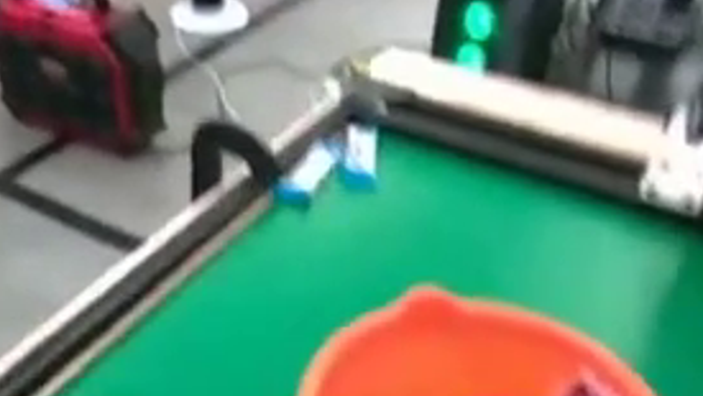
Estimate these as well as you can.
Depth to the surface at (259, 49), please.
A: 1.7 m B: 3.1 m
B: 3.1 m
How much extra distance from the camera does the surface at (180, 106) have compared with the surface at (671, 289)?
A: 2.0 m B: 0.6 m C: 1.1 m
A: 2.0 m
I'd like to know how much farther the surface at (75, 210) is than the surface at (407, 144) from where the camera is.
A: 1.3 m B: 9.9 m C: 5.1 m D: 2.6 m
A: 1.3 m
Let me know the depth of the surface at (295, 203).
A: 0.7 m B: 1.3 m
A: 0.7 m
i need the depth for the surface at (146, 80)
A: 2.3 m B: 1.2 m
A: 2.3 m
